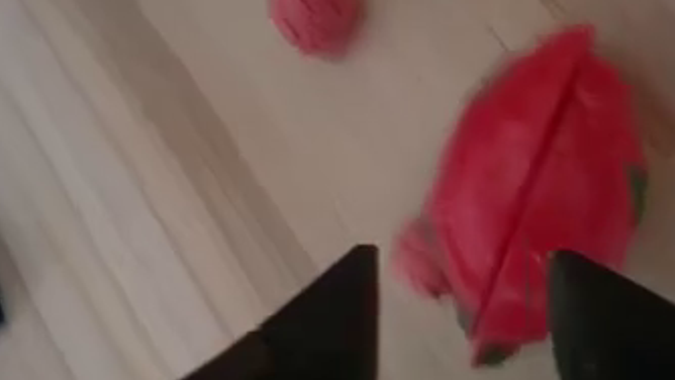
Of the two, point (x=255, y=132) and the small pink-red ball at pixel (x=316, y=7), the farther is point (x=255, y=132).
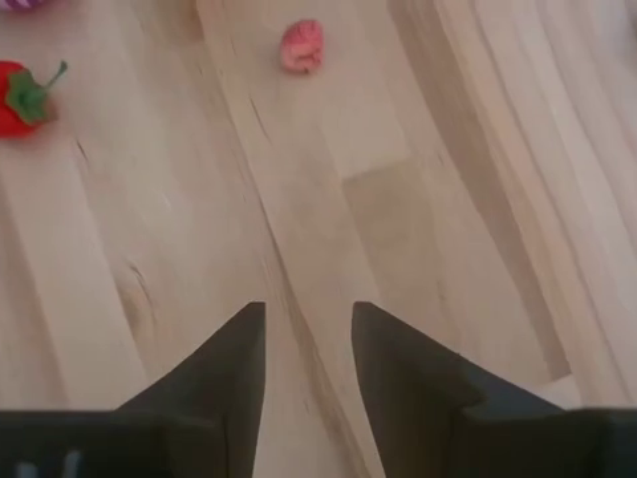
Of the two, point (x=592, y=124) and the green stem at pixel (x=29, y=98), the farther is point (x=592, y=124).
